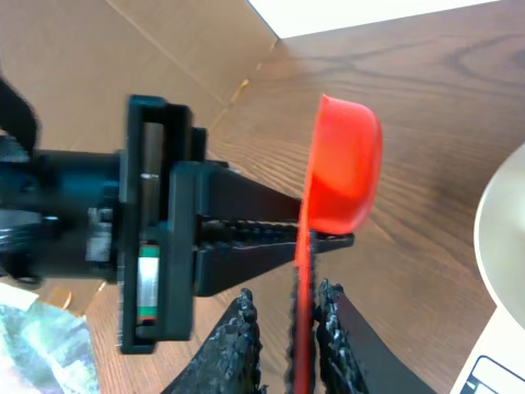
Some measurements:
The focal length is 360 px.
Required end-effector translation to the scoop at 342,171? Give it in mm. Reply in plain English.
Seen from the gripper's frame, the fingertips reach the scoop at 342,171 by moving 28 millimetres right, 19 millimetres up and 66 millimetres forward.
